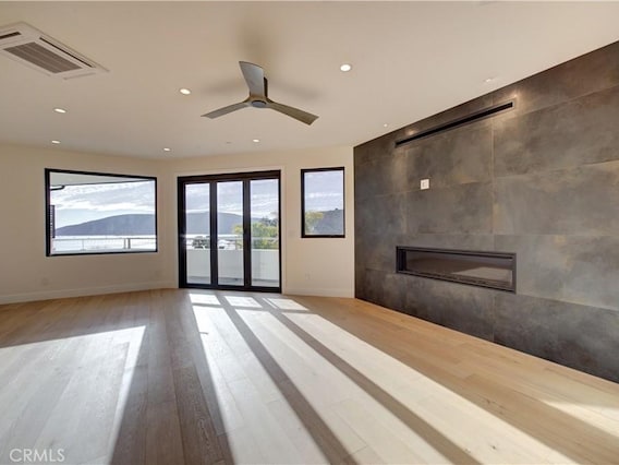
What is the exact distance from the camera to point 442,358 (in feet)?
8.35

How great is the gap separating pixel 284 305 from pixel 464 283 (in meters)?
2.56

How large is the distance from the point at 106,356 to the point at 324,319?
7.52 feet

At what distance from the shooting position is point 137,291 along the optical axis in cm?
555

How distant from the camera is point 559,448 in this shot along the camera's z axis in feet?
4.84

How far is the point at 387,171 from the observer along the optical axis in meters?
4.18

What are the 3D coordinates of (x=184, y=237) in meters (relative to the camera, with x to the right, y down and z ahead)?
(-2.50, 0.10, 5.90)

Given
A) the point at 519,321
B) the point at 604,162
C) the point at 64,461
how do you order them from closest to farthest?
the point at 64,461, the point at 604,162, the point at 519,321

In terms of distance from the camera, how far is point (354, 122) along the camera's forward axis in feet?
12.3

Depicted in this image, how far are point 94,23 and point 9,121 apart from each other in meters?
2.96

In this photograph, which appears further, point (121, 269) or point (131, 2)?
point (121, 269)

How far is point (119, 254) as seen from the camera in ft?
18.3

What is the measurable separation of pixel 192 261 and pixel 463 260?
4.93 meters

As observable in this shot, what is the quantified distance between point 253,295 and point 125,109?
329 cm

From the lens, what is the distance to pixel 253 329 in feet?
11.2

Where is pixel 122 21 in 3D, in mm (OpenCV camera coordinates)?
(-1207, -1367, 1919)

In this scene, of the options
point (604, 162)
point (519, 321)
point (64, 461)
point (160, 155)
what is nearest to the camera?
point (64, 461)

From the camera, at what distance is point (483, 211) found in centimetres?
296

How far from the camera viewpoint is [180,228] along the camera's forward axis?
5883 millimetres

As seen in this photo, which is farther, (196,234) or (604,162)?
(196,234)

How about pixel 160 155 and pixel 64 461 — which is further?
pixel 160 155

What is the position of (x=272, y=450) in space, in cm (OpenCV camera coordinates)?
(-19, 116, 154)

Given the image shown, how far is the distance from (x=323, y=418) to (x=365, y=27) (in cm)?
257
